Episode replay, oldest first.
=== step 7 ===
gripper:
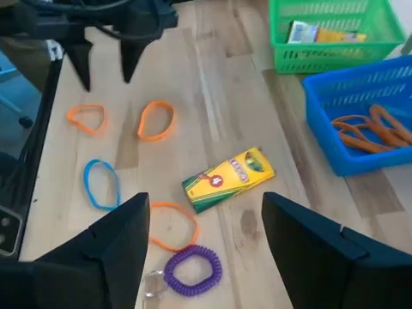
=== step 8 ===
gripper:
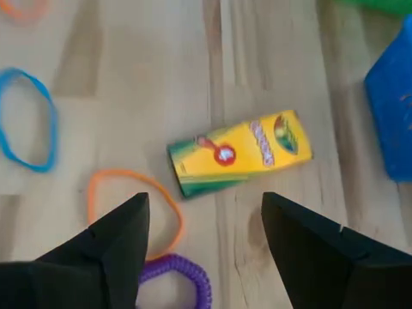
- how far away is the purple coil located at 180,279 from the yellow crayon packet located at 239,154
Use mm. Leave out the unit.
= 88
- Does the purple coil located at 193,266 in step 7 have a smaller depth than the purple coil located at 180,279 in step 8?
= No
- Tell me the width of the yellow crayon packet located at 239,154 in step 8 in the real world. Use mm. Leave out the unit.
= 36
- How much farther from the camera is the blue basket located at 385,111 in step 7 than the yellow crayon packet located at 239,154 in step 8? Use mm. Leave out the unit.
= 139
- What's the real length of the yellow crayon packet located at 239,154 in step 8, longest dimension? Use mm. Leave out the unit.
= 96
